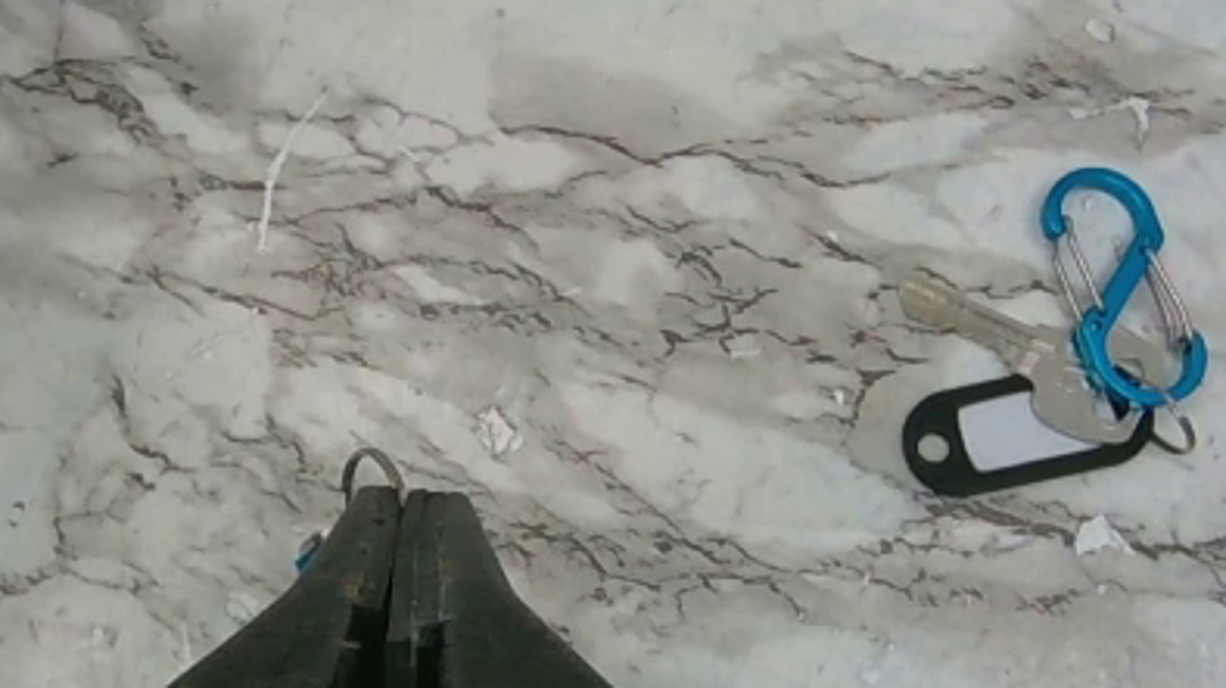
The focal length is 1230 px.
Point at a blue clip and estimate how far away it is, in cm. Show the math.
Location: (1096, 306)
Opposite edges: (1077, 170), (1161, 404)
Apparent span = √((1161 - 1077)² + (404 - 170)²) = 249 px
Physical span ≈ 5.1 cm
Distance from the camera = focal length · physical span / apparent span = 1230 · 5.1 / 249 = 25.2 cm
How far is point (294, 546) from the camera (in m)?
0.272
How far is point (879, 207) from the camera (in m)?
0.263
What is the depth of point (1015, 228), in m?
0.257
